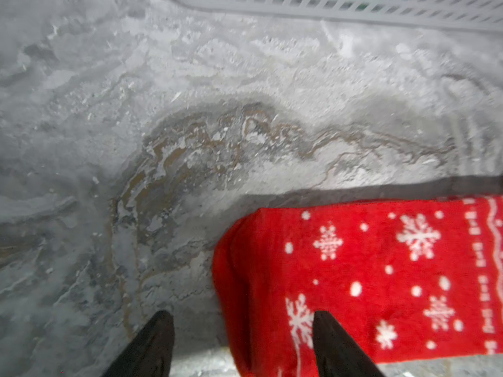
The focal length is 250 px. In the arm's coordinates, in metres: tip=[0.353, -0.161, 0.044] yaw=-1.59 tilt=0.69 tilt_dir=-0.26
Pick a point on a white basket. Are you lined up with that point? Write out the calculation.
White basket: at (494, 5)
Spot straight below the gripper: (234, 308)
Offset right in the image: about 0.160 m
Offset up in the image: about 0.165 m
Image right, in the arm's axes = (cos(yaw), sin(yaw)) = (cos(-1.59), sin(-1.59)) = (-0.019, -1.000)
Image up, in the arm's axes = (-sin(yaw), cos(yaw)) = (1.000, -0.019)
Move = offset right * image right + offset up * image up = 0.160 * (-0.019, -1.000) + 0.165 * (1.000, -0.019) = (0.162, -0.163) m
Target = tip + move = (0.353, -0.161) + (0.162, -0.163) = (0.515, -0.324) m
Length of the move = sqrt(0.162^2 + (-0.163)^2) = 0.230 m
Lined up (within 0.02 m)? 0.230 >= 0.02, so no
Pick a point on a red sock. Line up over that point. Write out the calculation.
Red sock: at (470, 276)
Spot straight below the gripper: (234, 308)
Offset right in the image: about 0.132 m
Offset up in the image: about 0.012 m
Image right, in the arm's axes = (cos(yaw), sin(yaw)) = (cos(-1.59), sin(-1.59)) = (-0.019, -1.000)
Image up, in the arm's axes = (-sin(yaw), cos(yaw)) = (1.000, -0.019)
Move = offset right * image right + offset up * image up = 0.132 * (-0.019, -1.000) + 0.012 * (1.000, -0.019) = (0.009, -0.132) m
Target = tip + move = (0.353, -0.161) + (0.009, -0.132) = (0.362, -0.293) m
Length of the move = sqrt(0.009^2 + (-0.132)^2) = 0.132 m
Lined up to begin with (within 0.02 m)? 0.132 >= 0.02, so no
